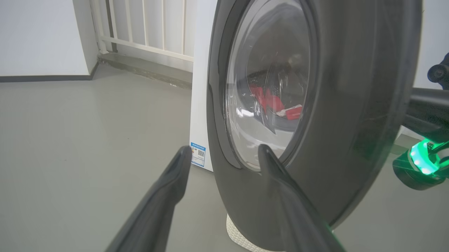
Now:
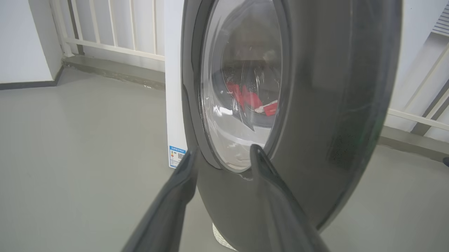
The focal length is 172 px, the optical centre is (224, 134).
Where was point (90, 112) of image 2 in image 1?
[120, 106]
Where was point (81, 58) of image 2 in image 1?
[114, 55]
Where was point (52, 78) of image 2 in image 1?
[88, 73]
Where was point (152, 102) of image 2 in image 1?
[176, 100]
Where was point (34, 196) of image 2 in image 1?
[68, 178]
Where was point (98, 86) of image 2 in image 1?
[128, 82]
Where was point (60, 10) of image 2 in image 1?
[99, 10]
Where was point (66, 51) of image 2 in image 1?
[101, 48]
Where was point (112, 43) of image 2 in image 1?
[143, 42]
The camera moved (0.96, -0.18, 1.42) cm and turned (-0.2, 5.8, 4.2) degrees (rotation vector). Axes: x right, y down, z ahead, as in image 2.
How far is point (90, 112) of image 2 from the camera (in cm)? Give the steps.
Same point in image 1: (120, 106)
Lens distortion: small
With the camera's turn undone = (120, 106) rotated by (0.2, -5.8, -4.2) degrees = (93, 112)
Disparity in x = 93 - 90 = 3 px, too small to triangulate
Depth by eye ≈ 88.4 cm
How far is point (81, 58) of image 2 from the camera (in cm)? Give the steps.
Same point in image 1: (114, 55)
Lens distortion: too large to triangulate
Depth by eye ≈ 127.5 cm
